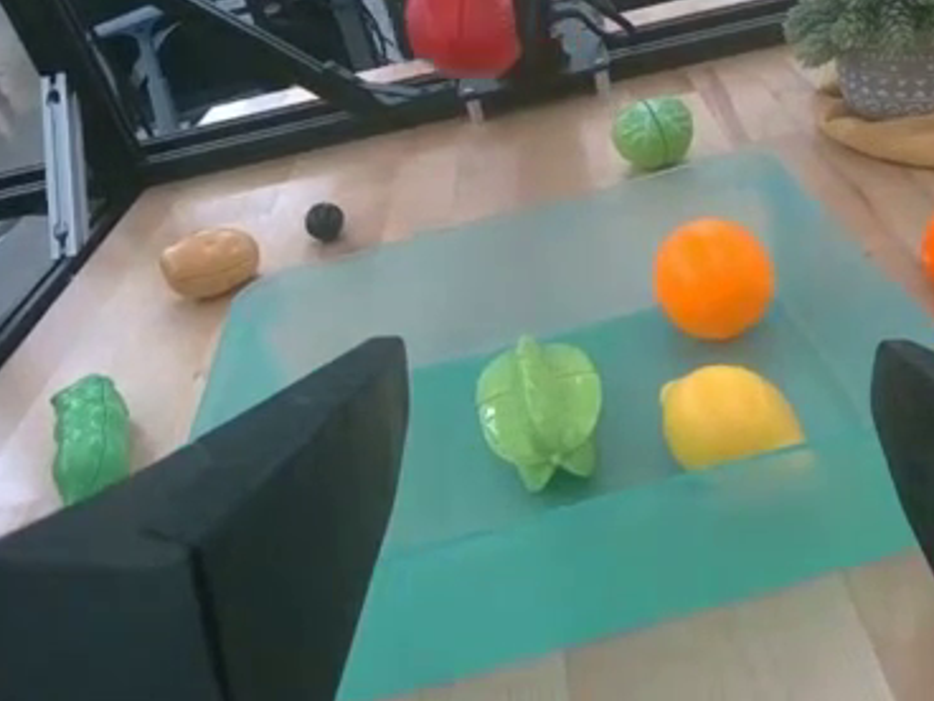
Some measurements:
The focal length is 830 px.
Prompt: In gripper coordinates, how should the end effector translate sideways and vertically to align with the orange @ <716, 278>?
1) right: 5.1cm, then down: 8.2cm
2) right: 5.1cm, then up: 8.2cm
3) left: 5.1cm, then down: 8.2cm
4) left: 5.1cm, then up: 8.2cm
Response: 1

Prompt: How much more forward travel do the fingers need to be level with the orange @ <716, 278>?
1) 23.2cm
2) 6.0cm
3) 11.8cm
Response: 1

